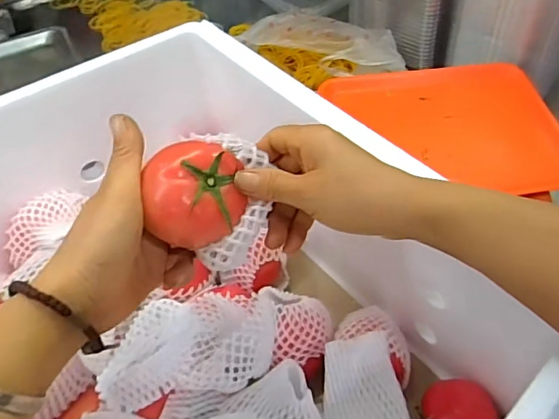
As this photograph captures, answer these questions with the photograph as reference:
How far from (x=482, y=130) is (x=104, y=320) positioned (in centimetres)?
50.2

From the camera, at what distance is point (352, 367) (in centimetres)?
44.0

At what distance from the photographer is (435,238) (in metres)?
0.28

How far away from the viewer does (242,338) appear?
0.43 m

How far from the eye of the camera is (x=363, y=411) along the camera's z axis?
432mm

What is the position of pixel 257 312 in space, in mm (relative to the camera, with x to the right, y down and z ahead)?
(-15, 84, 442)

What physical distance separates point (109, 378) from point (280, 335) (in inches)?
5.60

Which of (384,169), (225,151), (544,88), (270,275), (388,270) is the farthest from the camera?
(544,88)

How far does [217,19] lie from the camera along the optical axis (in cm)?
115.3

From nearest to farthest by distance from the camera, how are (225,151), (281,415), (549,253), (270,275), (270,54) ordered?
(549,253)
(225,151)
(281,415)
(270,275)
(270,54)

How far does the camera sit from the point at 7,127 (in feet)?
1.63

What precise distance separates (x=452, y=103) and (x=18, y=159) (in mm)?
507

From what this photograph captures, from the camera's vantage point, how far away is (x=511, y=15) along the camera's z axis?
614 millimetres

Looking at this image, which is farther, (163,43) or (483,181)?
(483,181)

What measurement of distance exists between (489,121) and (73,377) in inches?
20.87

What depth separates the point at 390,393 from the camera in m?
0.43

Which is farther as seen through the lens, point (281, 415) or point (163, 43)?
point (163, 43)

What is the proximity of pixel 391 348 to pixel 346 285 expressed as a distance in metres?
0.12

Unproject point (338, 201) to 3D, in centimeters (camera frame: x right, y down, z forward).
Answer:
(3.6, -0.5, 29.2)

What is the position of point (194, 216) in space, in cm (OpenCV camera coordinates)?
(-5.0, 0.2, 31.9)

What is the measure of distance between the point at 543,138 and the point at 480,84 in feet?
0.38

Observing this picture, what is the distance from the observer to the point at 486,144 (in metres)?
0.61

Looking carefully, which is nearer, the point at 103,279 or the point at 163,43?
the point at 103,279
